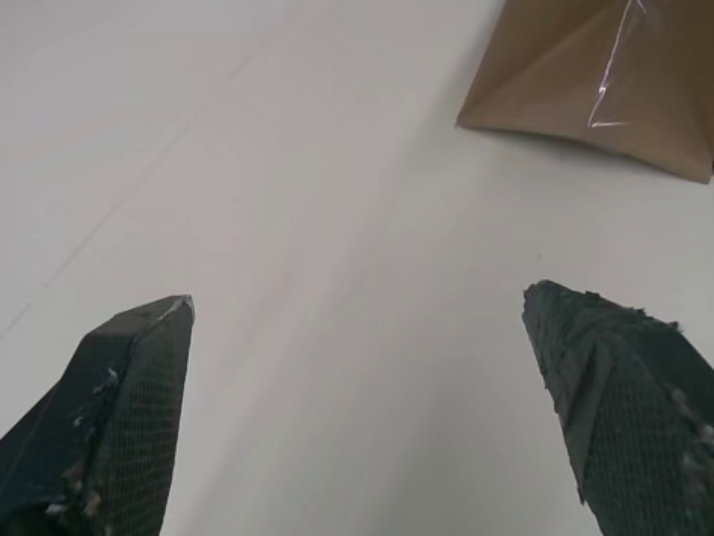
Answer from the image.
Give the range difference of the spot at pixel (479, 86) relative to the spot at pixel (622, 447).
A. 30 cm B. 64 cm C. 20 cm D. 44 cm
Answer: C.
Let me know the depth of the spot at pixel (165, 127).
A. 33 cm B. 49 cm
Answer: A.
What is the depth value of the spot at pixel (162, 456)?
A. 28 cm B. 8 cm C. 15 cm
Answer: B.
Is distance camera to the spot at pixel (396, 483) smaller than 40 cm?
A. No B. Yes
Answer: B.
